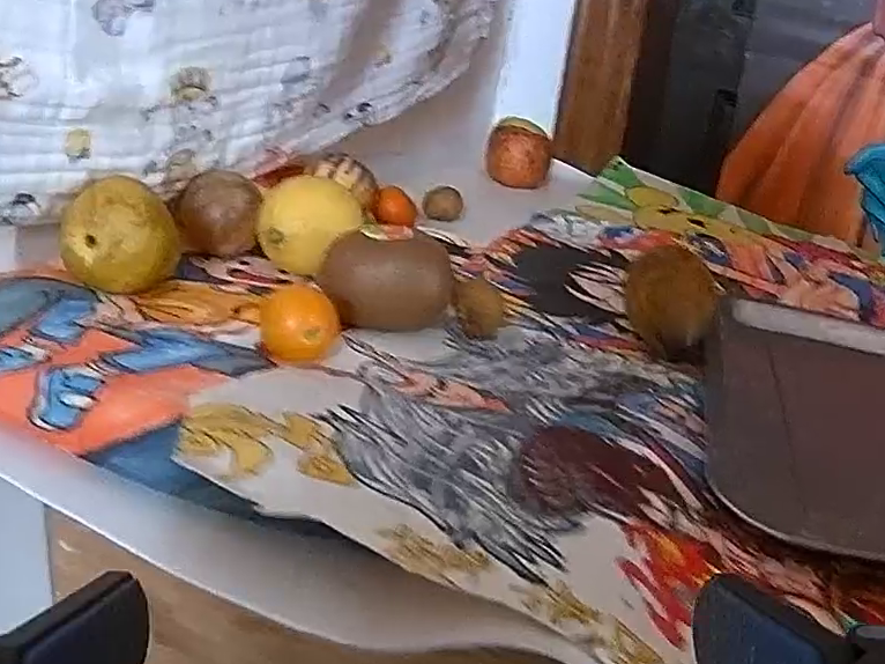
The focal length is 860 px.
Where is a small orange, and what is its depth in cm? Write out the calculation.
Pixel: (299, 323)
Edge pixels: (291, 284), (307, 366)
Apparent size = √((307 - 291)² + (366 - 284)²) = 84 px
Real size ≈ 3.4 cm
Distance from the camera = focal length × real size / apparent size = 860 × 3.4 / 84 = 34.8 cm
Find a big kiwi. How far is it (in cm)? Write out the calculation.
Pixel: (388, 280)
Edge pixels: (317, 281), (454, 284)
Apparent size = √((454 - 317)² + (284 - 281)²) = 137 px
Real size ≈ 6.2 cm
Distance from the camera = focal length × real size / apparent size = 860 × 6.2 / 137 = 38.9 cm
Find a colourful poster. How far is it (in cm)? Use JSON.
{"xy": [138, 381], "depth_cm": 29.3}
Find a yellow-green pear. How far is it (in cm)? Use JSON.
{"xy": [117, 234], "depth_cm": 35.4}
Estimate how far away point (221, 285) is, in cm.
42.2
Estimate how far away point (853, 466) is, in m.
0.340
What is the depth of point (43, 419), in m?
0.262
